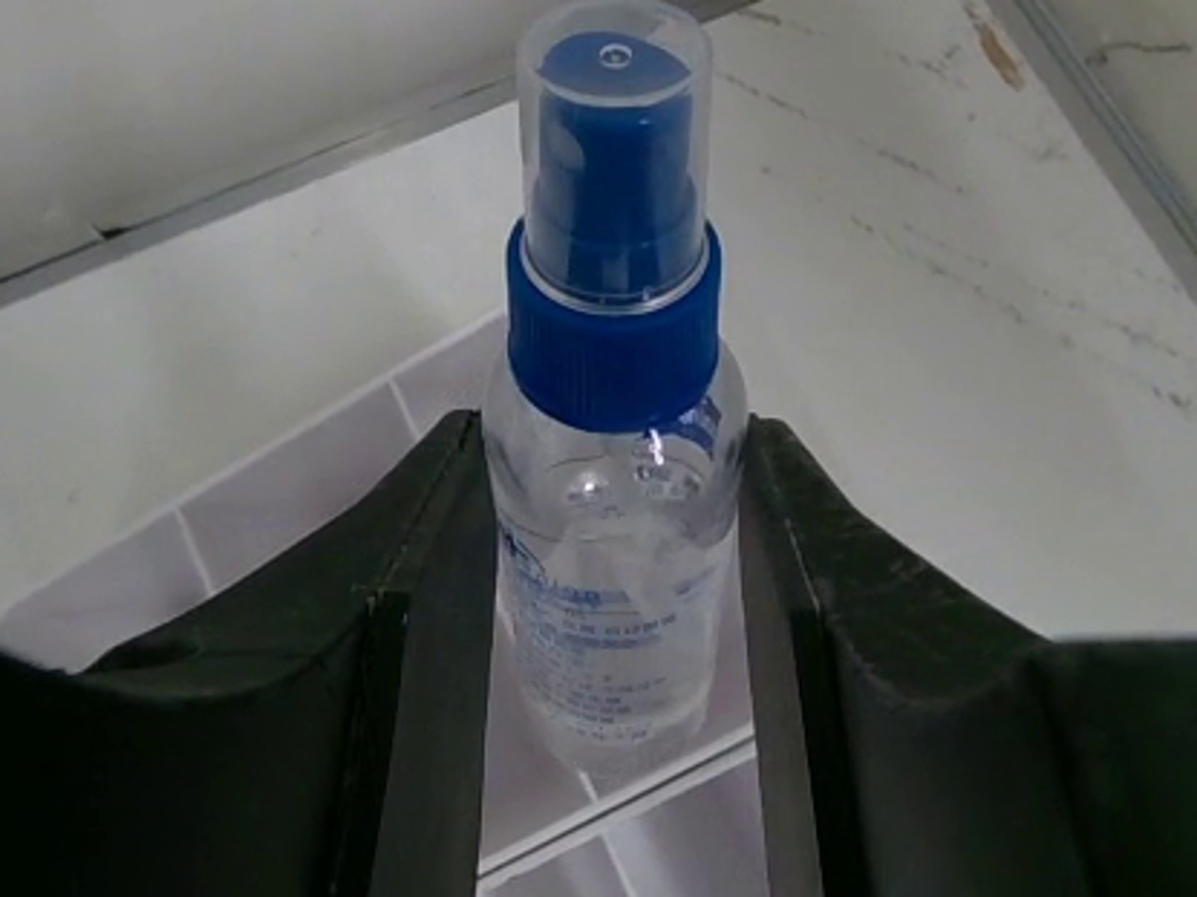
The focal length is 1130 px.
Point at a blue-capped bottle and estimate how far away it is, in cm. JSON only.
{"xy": [618, 413], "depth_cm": 12.4}
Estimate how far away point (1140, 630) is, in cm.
36.6
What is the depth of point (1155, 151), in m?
0.44
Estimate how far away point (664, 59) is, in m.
0.10
